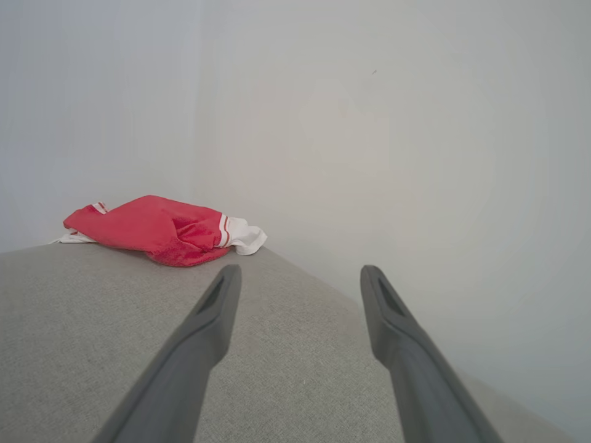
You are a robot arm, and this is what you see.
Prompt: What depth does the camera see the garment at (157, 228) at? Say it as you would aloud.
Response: forty-one centimetres

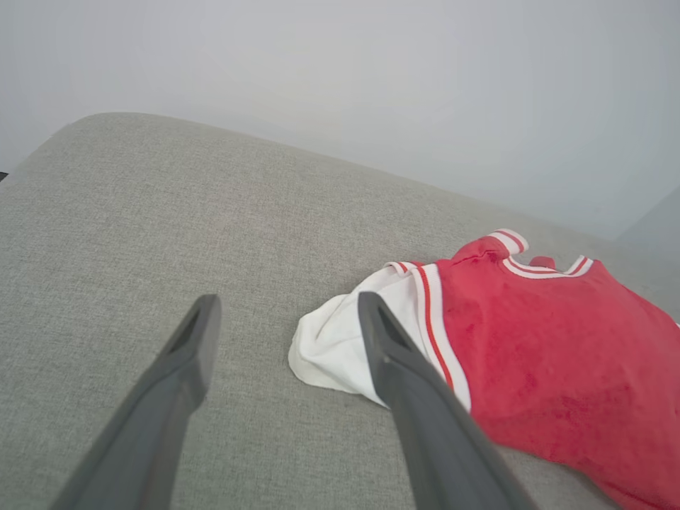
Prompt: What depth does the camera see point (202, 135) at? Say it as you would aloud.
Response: thirty-nine centimetres

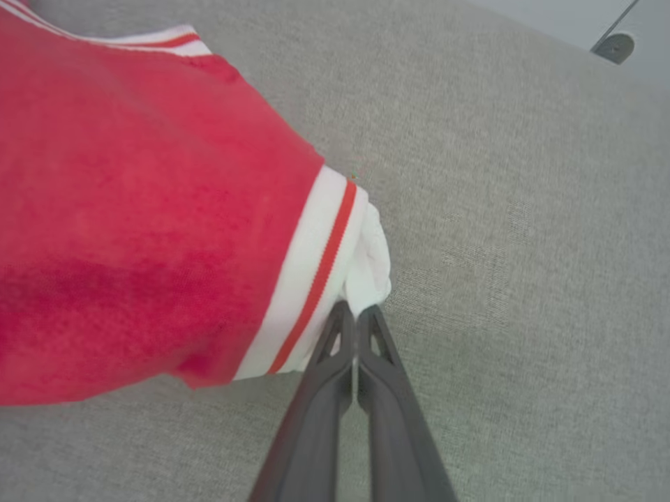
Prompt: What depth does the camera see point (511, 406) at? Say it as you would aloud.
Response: sixteen centimetres

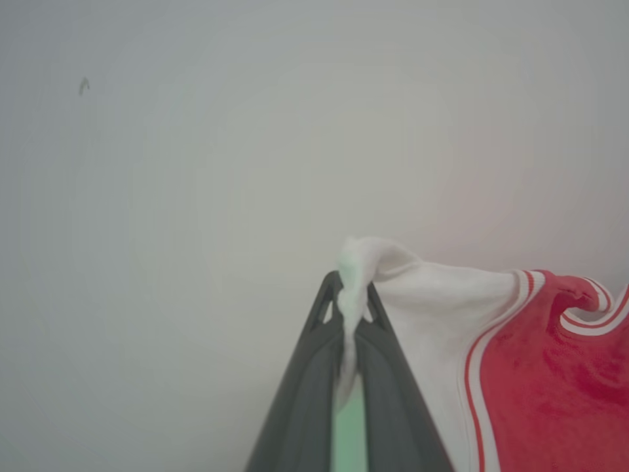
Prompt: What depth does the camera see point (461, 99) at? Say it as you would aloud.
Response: sixteen centimetres

